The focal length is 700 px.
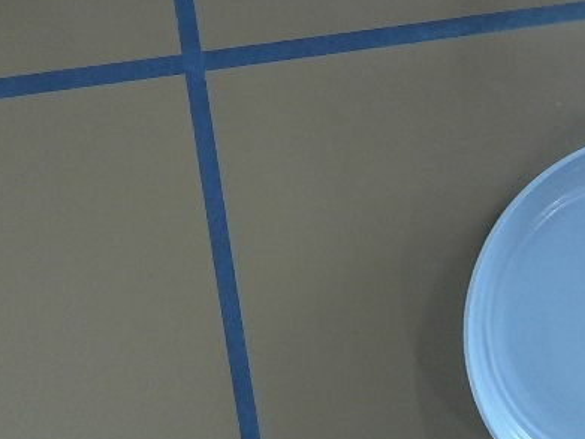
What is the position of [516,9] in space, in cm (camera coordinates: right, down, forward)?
(12.2, -11.4, 37.4)

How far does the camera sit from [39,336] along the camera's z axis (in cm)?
36.8

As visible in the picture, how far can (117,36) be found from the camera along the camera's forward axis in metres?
0.360

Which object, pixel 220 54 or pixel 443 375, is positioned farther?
pixel 443 375

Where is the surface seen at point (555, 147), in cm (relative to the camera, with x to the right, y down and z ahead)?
(14.6, -4.0, 38.4)

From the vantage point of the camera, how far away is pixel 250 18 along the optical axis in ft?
1.194

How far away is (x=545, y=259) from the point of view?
1.233 feet

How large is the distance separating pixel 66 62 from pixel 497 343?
27.1cm

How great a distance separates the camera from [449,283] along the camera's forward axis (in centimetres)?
38.5

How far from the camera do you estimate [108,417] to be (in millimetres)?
374

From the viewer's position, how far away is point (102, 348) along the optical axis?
37.1 cm

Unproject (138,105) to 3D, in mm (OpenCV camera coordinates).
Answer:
(-80, -59, 363)

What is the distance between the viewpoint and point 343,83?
1.214 feet

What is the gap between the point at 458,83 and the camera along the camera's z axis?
37.5 cm

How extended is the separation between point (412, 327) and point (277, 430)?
9.2 cm

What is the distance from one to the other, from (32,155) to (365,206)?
0.177m

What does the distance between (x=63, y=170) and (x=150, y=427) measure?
0.472 feet

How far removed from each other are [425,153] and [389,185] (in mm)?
26

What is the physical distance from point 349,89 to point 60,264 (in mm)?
178
